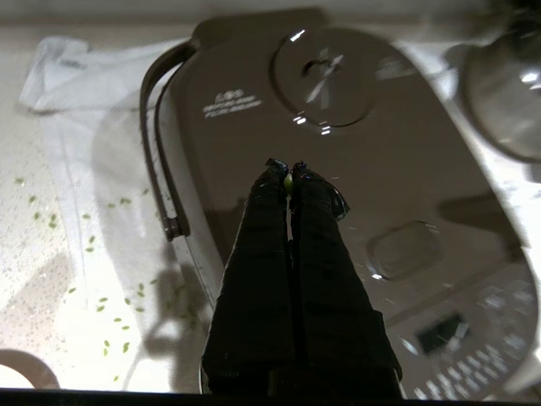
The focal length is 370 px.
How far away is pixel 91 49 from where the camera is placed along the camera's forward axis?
0.509 metres

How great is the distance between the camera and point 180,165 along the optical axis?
29.1cm

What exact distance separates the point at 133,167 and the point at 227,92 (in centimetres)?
21.4

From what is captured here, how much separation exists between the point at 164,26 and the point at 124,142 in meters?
0.202

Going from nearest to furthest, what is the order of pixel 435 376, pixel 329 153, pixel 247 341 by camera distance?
pixel 247 341
pixel 435 376
pixel 329 153

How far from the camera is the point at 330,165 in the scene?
31.5 centimetres

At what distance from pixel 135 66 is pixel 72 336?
368 millimetres

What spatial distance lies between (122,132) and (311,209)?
1.420 ft

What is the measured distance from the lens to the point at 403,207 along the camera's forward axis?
31.8 centimetres

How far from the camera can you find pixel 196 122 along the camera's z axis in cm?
29.6

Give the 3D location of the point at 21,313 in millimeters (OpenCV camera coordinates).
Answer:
(-258, 115, 359)

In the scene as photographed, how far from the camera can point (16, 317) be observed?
1.168 feet

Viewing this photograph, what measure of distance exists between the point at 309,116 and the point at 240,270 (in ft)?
0.827

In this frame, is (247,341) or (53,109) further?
(53,109)

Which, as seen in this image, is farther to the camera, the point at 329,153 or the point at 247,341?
the point at 329,153

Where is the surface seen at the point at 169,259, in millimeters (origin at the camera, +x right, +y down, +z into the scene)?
(-120, 67, 428)

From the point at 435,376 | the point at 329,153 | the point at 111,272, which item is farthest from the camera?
the point at 111,272

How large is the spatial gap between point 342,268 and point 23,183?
0.457m

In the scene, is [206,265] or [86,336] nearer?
[206,265]

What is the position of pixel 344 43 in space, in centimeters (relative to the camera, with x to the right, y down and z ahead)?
(7.3, -15.9, 37.0)

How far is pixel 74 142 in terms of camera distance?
459 mm

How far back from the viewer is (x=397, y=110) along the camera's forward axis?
358 mm

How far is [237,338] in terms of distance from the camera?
73 mm
